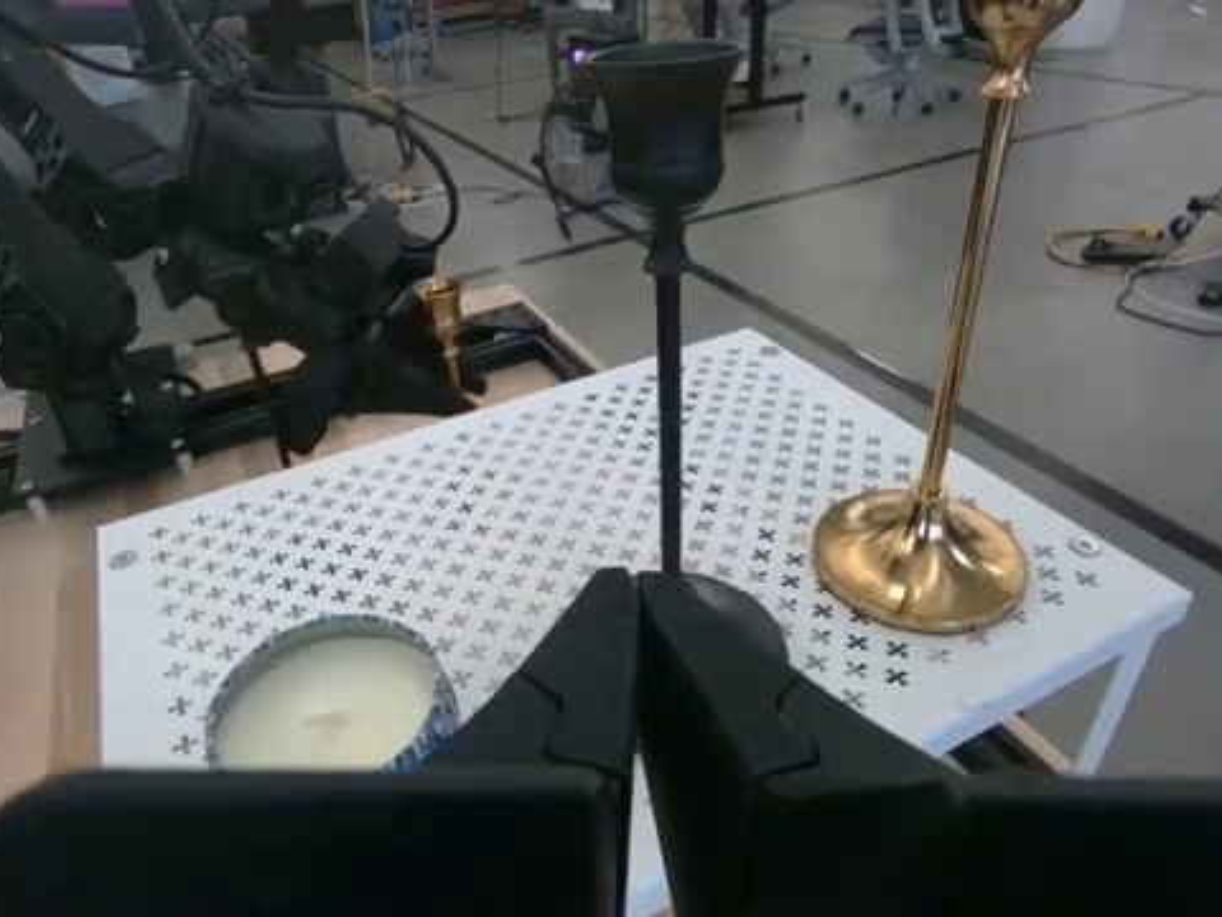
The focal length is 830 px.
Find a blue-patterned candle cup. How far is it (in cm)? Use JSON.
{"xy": [337, 701], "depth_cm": 20.6}
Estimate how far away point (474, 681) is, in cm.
25.2
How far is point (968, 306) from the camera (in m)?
0.223
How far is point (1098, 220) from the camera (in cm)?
298.8
